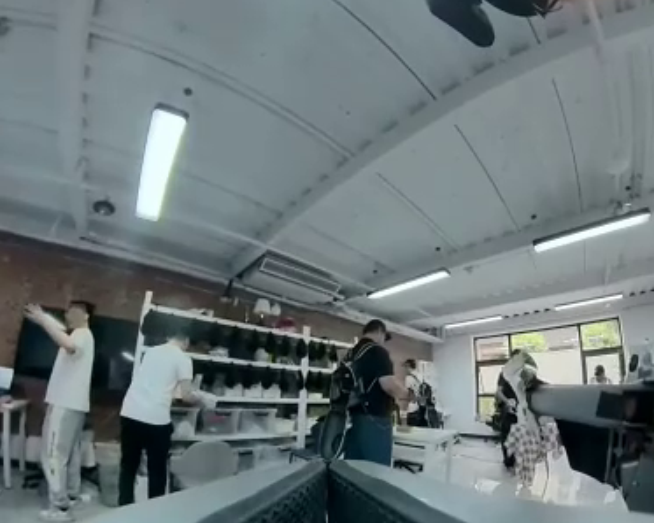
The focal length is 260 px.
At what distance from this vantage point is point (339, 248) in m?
3.397

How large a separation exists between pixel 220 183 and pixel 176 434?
2385mm

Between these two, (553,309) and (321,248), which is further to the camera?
(553,309)

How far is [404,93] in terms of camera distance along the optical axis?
1.613 metres

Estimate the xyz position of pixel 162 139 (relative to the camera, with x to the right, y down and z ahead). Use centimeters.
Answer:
(-96.3, -77.6, 144.6)

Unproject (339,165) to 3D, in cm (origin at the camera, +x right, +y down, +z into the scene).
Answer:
(10.0, -78.9, 220.9)

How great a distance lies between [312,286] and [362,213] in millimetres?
1401

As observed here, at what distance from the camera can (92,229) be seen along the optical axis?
2.628 meters

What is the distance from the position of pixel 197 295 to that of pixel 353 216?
2.213m

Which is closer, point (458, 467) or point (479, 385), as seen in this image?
point (458, 467)

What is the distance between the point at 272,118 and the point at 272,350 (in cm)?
241.7

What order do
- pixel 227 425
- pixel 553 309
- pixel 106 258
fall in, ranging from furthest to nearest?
pixel 553 309 > pixel 106 258 > pixel 227 425

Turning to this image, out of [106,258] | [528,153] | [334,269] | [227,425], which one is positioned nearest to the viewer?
[528,153]

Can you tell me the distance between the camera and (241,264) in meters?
3.461

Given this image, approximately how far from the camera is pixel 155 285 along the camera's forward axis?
2.970 meters

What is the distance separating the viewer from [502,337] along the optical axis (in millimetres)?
5128

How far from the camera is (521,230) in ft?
8.834

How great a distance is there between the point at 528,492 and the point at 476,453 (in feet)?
6.428

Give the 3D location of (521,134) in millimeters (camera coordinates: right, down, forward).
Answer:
(1396, -1007, 1702)

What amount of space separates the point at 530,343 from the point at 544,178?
4484 mm

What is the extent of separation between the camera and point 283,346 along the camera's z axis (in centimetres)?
313.2

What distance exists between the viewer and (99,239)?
265.2cm

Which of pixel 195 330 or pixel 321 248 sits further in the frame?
pixel 321 248
